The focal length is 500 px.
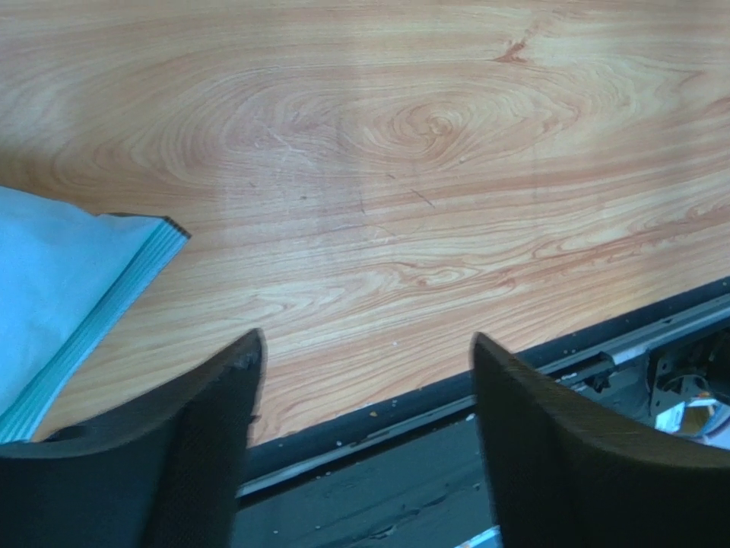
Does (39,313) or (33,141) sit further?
(33,141)

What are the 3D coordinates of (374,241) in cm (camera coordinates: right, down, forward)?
(0.5, -1.8, 28.0)

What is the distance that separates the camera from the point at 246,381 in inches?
5.02

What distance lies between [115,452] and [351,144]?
21.5cm

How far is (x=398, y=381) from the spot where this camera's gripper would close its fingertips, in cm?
17.7

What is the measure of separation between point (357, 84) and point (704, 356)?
44.1 centimetres

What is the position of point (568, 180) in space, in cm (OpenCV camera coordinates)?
(14.0, -6.4, 33.7)

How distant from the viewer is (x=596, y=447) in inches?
2.68

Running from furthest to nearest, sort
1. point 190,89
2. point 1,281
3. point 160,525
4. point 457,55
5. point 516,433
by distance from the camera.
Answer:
1. point 457,55
2. point 190,89
3. point 1,281
4. point 516,433
5. point 160,525

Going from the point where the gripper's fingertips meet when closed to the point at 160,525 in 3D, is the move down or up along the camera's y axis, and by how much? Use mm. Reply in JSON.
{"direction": "down", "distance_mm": 18}

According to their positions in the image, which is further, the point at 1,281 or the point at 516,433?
the point at 1,281

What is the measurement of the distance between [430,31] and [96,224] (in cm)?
19.5

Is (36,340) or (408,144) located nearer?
(36,340)

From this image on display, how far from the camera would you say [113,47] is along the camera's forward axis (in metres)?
0.198

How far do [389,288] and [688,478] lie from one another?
0.247 meters

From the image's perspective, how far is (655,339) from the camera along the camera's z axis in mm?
444

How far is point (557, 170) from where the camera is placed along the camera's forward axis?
1.082ft

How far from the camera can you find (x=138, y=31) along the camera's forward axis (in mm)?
200

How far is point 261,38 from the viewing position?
0.729ft

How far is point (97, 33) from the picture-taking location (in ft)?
0.636

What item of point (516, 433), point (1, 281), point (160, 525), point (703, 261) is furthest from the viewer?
point (703, 261)

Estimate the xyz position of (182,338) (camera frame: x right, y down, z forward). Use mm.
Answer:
(-90, 32, 244)

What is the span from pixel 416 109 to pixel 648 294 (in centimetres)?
28.7

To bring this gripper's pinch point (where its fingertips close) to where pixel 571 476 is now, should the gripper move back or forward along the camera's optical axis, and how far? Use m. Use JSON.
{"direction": "back", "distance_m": 0.074}

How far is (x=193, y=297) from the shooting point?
9.50 inches

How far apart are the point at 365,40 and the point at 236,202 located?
0.335 feet

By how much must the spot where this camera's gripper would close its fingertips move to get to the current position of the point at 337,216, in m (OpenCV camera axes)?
(-0.015, -0.051, 0.116)
